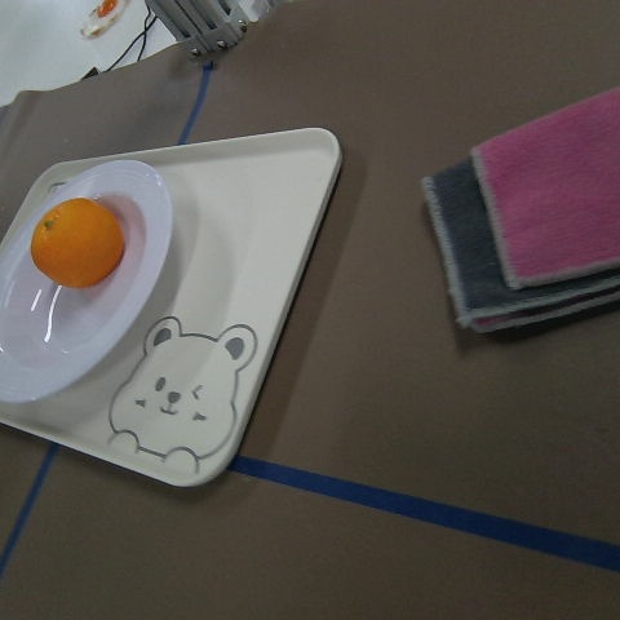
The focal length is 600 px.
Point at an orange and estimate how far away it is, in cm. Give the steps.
Location: (78, 244)
Edges: (41, 218), (115, 267)
Apparent span = sqrt((115 - 41)^2 + (267 - 218)^2) = 89 px
Physical span: about 6.3 cm
Depth = focal length * physical span / apparent span = 600 * 6.3 / 89 = 42.5 cm
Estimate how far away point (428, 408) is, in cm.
30.5
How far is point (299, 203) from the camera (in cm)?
39.8
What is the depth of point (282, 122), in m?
0.452
